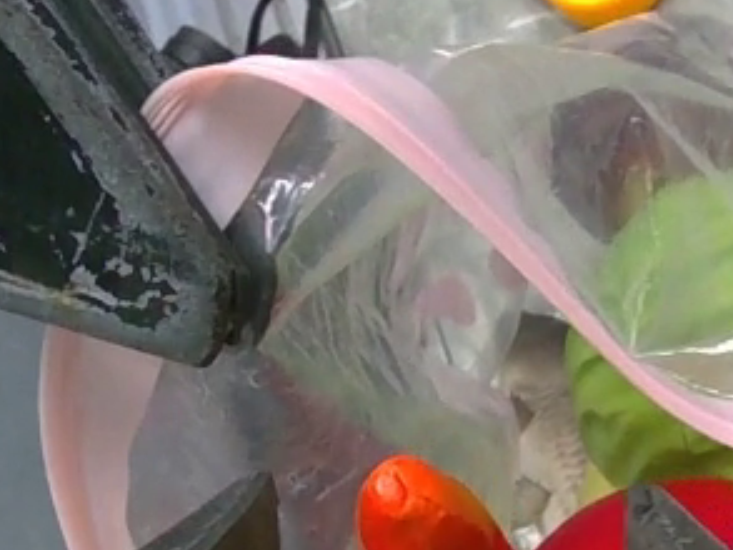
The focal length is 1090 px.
point <18, 441> depth:
56 centimetres
point <238, 186> z-depth:
13 centimetres
point <3, 266> depth:
13 centimetres
point <61, 153> camera distance:
12 centimetres
lens-to-point <246, 501> distance:
12 centimetres
distance from camera to point <541, 26>:
48 centimetres
depth at point <168, 403>:
15 centimetres
